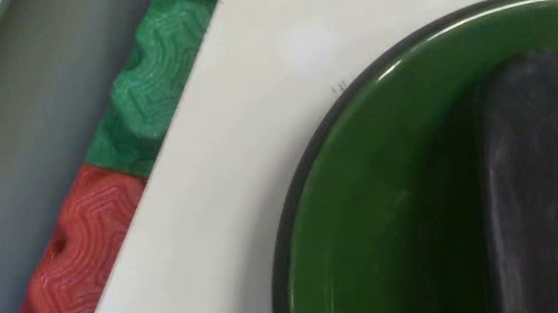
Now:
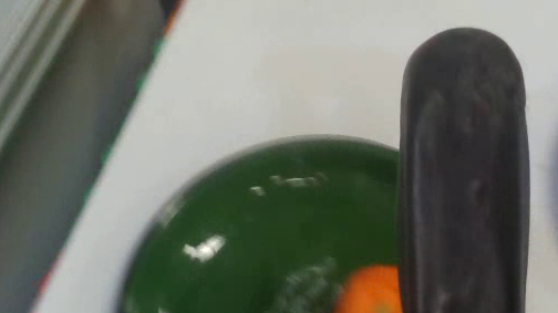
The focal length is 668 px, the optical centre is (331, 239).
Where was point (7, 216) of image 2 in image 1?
[10, 109]
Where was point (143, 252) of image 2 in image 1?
[308, 175]
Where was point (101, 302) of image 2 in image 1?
[225, 258]
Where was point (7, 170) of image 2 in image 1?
[11, 43]
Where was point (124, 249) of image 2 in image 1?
[257, 167]
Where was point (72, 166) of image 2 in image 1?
[90, 48]
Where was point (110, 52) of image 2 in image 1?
out of view
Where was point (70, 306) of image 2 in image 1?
[172, 264]
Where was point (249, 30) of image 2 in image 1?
out of view
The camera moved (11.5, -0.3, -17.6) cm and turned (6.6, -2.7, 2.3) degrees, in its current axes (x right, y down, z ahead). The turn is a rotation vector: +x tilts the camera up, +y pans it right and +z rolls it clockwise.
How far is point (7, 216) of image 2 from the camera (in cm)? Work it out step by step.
In image 1: (10, 109)
Lens distortion: small
With the camera's turn undone = (10, 109) rotated by (-6.6, 2.7, -2.3) degrees = (49, 201)
Parallax in x = 49 − 7 = 42 px
Pixels from centre = 49 − 331 = -282 px
Depth = (focal length × move right − pixels from centre × move ahead) / parallax = (668 × 11.5 − (-282) × (-17.6)) / 42 = (7682 − 4963.2) / 42 = 2718.8 / 42 = 64.7 cm
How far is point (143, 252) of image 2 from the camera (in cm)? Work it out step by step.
In image 1: (308, 175)
Lens distortion: small
With the camera's turn undone = (308, 175) rotated by (-6.6, 2.7, -2.3) degrees = (339, 252)
Parallax in x = 339 − 143 = 196 px
Pixels from centre = 339 − 331 = 8 px
Depth = (focal length × move right − pixels from centre × move ahead) / parallax = (668 × 11.5 − 8 × (-17.6)) / 196 = (7682 − (-140.8)) / 196 = 7822.8 / 196 = 39.9 cm
